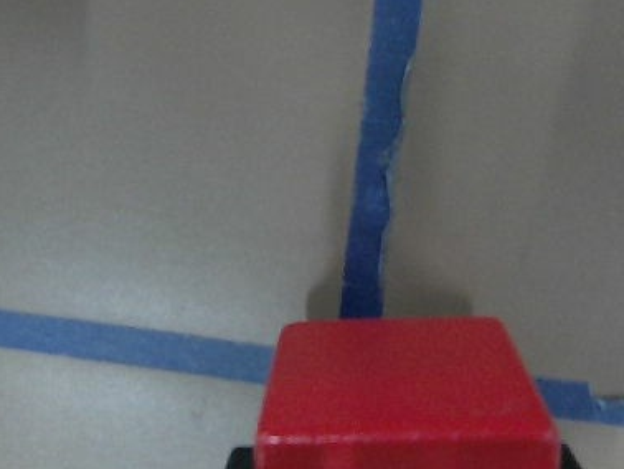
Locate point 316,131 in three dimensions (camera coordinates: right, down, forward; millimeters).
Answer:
(1, -23, 169)

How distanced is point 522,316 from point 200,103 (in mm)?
87

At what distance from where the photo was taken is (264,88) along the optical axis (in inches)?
6.61

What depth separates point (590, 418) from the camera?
17.8 cm

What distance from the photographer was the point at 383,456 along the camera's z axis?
12.4 cm

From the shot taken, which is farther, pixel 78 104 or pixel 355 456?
pixel 78 104

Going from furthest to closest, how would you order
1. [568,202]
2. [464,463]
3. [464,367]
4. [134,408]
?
[134,408] > [568,202] > [464,367] > [464,463]

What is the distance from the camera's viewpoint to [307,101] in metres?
0.167

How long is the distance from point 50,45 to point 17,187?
3.4cm

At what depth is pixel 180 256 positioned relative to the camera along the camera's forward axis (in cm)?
18.0

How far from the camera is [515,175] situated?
166 mm

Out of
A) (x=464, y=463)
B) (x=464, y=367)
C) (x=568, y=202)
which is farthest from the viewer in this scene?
(x=568, y=202)

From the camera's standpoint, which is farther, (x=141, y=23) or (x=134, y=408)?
(x=134, y=408)

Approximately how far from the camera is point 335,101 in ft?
0.547

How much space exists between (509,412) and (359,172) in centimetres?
6.4

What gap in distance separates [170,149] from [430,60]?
0.200 feet

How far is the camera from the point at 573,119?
16.1 centimetres

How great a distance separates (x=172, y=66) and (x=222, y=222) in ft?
0.119

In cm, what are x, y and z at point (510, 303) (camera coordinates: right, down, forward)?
(4.5, 1.6, 17.3)

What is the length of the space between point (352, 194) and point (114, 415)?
0.082 metres

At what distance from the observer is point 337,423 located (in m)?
0.128

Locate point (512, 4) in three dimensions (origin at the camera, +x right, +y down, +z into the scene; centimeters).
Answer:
(4.2, -4.8, 15.7)

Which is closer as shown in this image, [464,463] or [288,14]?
[464,463]
